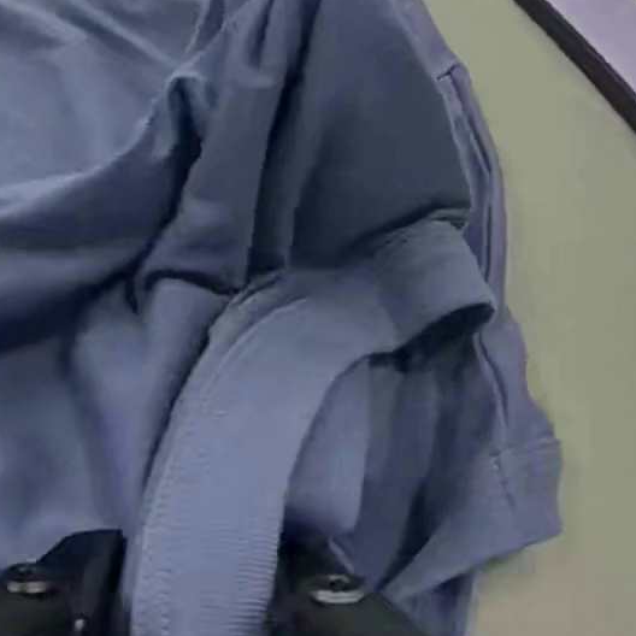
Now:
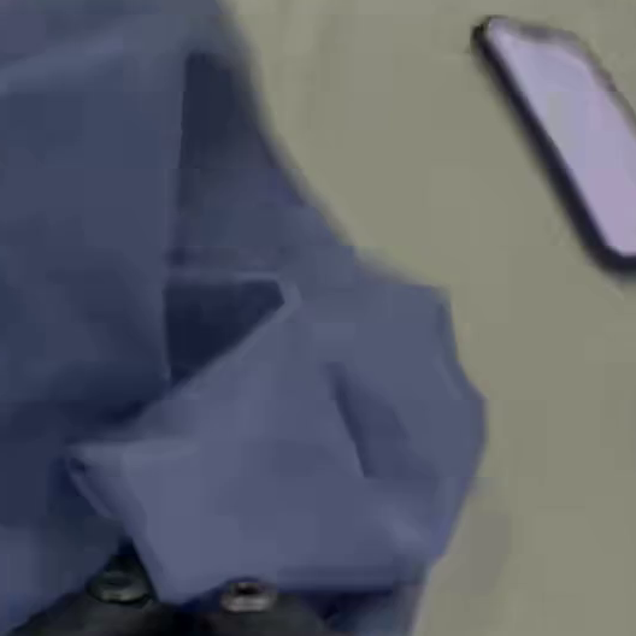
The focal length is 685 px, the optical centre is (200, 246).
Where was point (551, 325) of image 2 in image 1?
out of view
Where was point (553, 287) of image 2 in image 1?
out of view
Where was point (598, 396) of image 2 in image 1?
out of view
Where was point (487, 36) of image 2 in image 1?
out of view
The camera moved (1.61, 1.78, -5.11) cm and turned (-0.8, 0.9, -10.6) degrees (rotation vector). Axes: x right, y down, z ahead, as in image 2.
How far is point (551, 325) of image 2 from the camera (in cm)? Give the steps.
Same point in image 1: out of view, so can't triangulate
Depth ≈ 22.6 cm
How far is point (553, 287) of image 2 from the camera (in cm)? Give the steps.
Same point in image 1: out of view, so can't triangulate
Depth ≈ 23.9 cm
